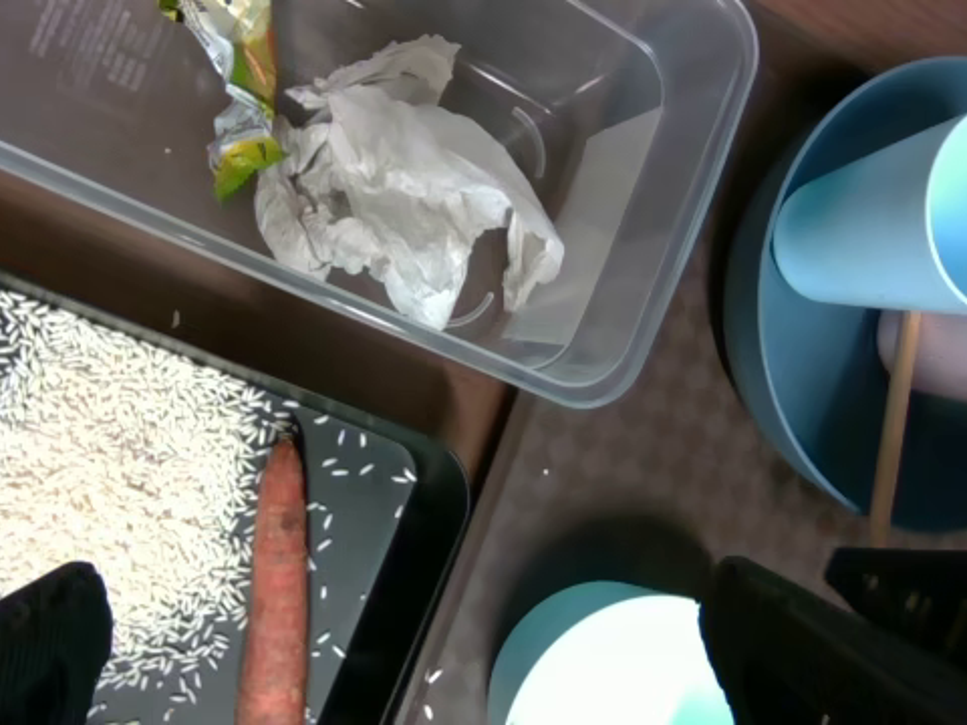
From the camera's view, to sweep the cup at pixel [907, 232] away from the gripper, do you sweep to the left?

no

If you push the carrot at pixel [270, 687] toward the centre of the photo, on which side of it are you, right or left?

left

If we cropped this photo down to only its left half, would the carrot at pixel [270, 687] still be in it?

yes

Facing the lens head-on, would the cup at pixel [907, 232] be off to your right or left?

left

